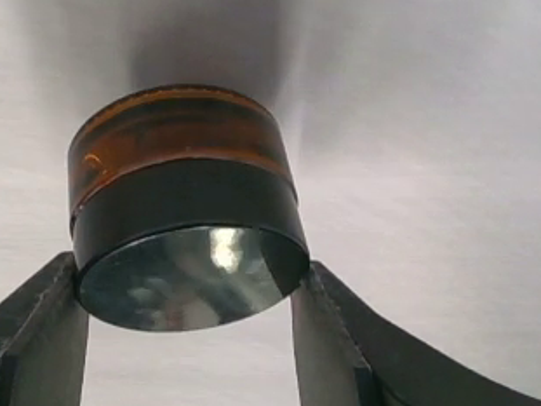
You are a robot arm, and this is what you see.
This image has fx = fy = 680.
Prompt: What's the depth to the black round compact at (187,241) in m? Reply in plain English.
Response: The z-distance from the camera to the black round compact at (187,241) is 0.115 m.

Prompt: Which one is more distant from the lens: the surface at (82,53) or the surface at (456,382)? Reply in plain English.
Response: In this photo, of the surface at (82,53) and the surface at (456,382), the more distant one is the surface at (82,53).

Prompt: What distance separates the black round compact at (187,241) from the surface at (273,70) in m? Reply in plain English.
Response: As the crow flies, the black round compact at (187,241) to the surface at (273,70) is 0.052 m.

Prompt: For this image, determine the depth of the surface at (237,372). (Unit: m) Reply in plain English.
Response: Measured from the camera, the surface at (237,372) is 0.248 m away.

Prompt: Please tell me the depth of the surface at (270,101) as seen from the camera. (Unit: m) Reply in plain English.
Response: Measured from the camera, the surface at (270,101) is 0.157 m away.

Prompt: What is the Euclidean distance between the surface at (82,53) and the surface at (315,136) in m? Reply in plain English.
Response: As the crow flies, the surface at (82,53) to the surface at (315,136) is 0.058 m.

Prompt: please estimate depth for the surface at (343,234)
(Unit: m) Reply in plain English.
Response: From the lens, the surface at (343,234) is about 0.192 m away.

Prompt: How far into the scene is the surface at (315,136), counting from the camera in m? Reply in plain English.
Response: The depth of the surface at (315,136) is 0.165 m.

